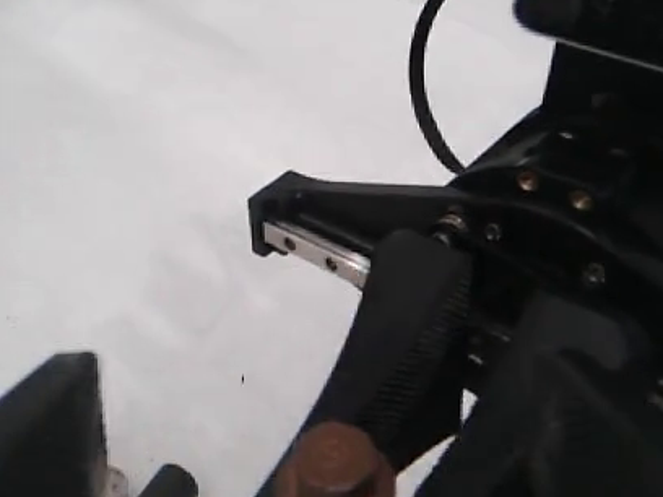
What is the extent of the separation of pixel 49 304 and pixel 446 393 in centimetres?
22.9

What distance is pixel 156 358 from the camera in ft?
1.153

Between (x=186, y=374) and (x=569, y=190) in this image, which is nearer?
(x=569, y=190)

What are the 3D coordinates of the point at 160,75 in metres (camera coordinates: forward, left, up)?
(0.517, 0.113, 0.114)

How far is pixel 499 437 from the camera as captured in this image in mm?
142

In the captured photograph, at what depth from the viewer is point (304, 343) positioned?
38.5 centimetres

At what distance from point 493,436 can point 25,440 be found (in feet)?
0.268

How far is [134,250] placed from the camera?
39.4 cm

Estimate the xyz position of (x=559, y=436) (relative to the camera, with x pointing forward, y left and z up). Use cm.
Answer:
(11.0, -3.0, -2.5)

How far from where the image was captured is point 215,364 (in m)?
0.359

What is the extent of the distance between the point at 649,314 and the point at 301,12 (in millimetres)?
536

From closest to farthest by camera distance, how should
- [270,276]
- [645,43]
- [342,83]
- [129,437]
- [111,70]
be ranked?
[645,43]
[129,437]
[270,276]
[111,70]
[342,83]

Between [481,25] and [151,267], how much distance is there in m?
0.478

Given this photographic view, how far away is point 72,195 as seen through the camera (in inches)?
16.06

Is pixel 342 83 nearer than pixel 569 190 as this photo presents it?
No

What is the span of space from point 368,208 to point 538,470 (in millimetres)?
98

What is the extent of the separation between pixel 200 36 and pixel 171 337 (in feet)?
0.941

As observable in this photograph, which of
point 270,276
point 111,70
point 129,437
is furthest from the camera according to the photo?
point 111,70

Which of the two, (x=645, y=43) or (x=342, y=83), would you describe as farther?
(x=342, y=83)

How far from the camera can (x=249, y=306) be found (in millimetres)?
391

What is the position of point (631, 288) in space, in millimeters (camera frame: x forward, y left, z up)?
(171, -62, -8)

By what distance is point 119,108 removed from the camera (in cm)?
47.6

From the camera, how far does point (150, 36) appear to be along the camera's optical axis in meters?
0.549
